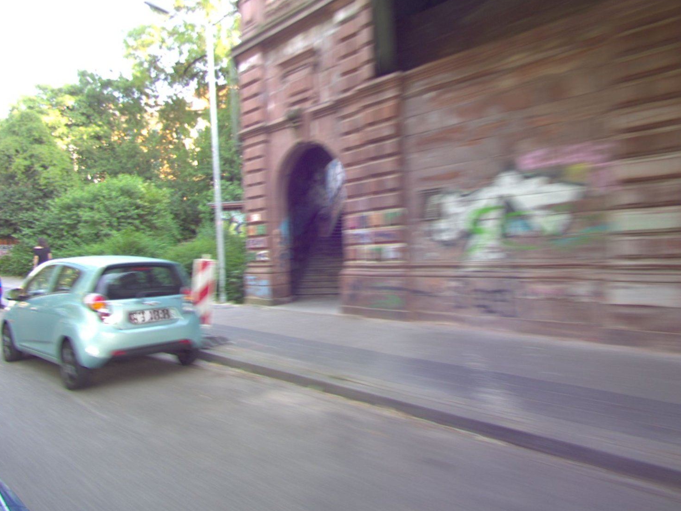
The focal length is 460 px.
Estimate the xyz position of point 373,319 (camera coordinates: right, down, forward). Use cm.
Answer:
(62, 116, 867)

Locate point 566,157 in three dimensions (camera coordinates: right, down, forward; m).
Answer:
(3.15, -1.32, 6.31)

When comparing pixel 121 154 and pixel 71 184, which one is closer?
pixel 71 184

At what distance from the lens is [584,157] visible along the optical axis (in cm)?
618

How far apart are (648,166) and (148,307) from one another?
20.5 feet

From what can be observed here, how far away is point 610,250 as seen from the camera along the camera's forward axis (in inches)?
236

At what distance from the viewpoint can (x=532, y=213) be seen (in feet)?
21.9

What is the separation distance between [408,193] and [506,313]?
2663 millimetres

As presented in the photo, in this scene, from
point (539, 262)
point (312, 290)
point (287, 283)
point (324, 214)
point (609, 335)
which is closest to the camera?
point (609, 335)

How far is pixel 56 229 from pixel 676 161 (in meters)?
23.3

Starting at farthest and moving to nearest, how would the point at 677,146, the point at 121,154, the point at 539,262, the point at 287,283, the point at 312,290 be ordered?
the point at 121,154, the point at 312,290, the point at 287,283, the point at 539,262, the point at 677,146

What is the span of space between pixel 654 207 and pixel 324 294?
8.49 m

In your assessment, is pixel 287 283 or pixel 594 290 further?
pixel 287 283

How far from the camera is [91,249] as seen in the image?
723 inches

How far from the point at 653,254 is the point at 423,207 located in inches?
140

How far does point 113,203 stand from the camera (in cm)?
1964

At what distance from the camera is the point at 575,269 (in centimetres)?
630

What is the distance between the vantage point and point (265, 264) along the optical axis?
1136 cm

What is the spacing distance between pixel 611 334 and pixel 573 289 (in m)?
0.72

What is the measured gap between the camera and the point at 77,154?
32.4 metres

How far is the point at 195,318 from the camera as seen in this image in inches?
243

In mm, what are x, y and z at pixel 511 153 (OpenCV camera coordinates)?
(2584, -1488, 6882)

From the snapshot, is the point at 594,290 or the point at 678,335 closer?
the point at 678,335
